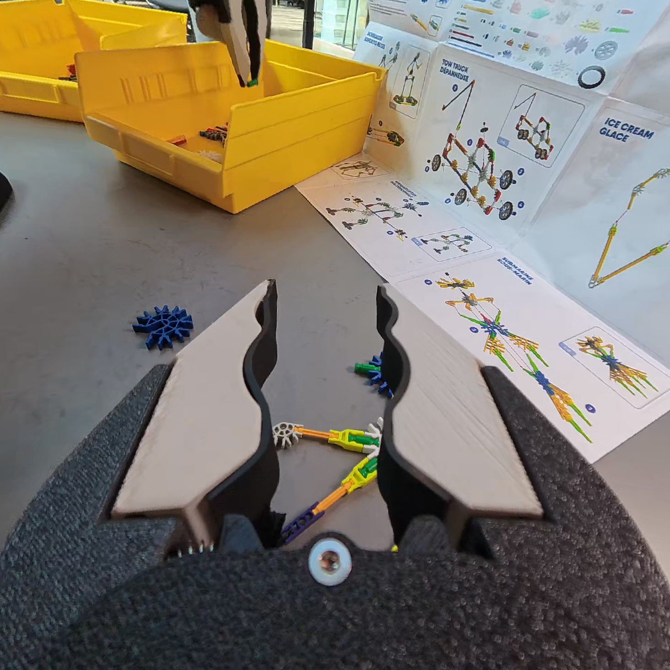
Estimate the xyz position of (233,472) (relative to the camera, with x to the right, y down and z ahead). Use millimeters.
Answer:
(-19, 25, 68)

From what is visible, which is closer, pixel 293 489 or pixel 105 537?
pixel 105 537

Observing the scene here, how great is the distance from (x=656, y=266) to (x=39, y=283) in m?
0.466

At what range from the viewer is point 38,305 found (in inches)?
9.99

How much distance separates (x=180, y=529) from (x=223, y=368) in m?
0.040

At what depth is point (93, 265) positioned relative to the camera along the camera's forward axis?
0.950ft

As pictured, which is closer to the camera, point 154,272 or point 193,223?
point 154,272

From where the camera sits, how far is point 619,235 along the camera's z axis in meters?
0.303

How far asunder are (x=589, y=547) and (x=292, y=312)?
0.237m

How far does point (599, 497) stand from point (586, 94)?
364mm

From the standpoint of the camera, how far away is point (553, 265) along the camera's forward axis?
343 millimetres

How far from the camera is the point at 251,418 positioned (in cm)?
7.9

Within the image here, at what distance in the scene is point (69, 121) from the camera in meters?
0.487

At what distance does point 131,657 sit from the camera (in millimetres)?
44

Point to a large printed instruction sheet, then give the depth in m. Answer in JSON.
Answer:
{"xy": [556, 172], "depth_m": 0.333}

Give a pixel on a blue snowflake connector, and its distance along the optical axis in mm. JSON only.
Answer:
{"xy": [163, 326], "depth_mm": 246}

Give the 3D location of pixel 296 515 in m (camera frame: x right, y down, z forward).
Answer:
(-0.019, 0.087, 0.181)

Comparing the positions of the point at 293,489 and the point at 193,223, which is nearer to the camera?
the point at 293,489

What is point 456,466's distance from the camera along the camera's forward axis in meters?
0.071

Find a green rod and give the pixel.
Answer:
(373, 370)
